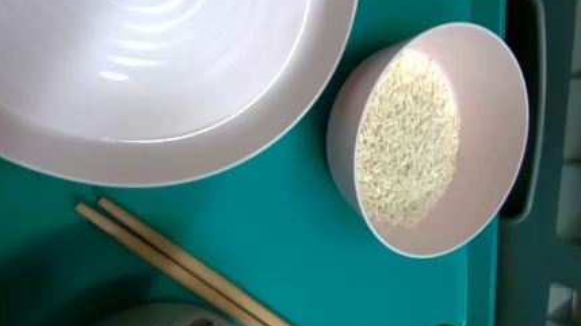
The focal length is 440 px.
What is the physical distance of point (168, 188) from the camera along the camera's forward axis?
0.211 m

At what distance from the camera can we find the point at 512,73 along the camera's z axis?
0.227 metres

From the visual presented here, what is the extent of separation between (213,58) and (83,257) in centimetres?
10.6

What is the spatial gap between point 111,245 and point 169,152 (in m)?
0.051

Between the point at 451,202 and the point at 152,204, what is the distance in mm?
170

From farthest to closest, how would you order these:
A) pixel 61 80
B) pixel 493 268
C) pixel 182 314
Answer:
1. pixel 493 268
2. pixel 182 314
3. pixel 61 80

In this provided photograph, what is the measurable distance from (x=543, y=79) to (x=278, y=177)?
0.172 metres

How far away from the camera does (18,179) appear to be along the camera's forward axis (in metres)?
0.185

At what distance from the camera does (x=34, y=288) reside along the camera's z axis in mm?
195

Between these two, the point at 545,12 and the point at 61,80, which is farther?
the point at 545,12

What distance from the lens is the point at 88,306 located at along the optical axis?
206 millimetres

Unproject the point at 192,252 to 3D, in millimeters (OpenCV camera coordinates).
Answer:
(-48, 45, 222)

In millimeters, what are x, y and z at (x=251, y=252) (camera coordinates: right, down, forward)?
(-21, 48, 237)

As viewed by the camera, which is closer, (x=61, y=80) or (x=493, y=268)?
(x=61, y=80)

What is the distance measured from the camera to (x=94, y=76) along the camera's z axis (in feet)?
0.606

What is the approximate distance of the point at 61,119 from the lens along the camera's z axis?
0.594 ft

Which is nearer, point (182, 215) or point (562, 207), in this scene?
point (182, 215)

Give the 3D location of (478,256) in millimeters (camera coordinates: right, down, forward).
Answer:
(139, 69, 311)

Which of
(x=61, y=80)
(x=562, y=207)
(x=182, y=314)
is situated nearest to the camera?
(x=61, y=80)

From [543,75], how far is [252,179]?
0.606 ft

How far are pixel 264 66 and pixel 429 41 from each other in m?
0.088

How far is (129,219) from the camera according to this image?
0.201 meters

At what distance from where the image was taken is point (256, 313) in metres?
0.240
